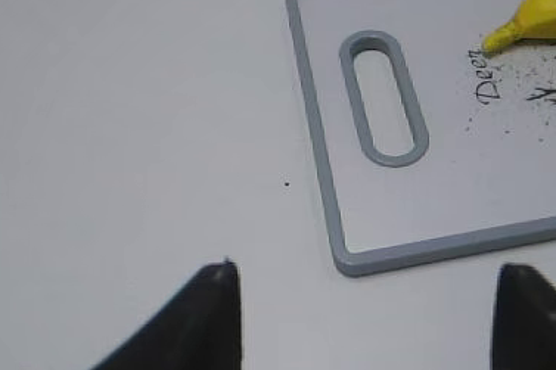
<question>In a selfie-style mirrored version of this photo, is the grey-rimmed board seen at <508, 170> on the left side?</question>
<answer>yes</answer>
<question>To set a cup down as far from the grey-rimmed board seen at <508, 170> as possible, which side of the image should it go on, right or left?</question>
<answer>left</answer>
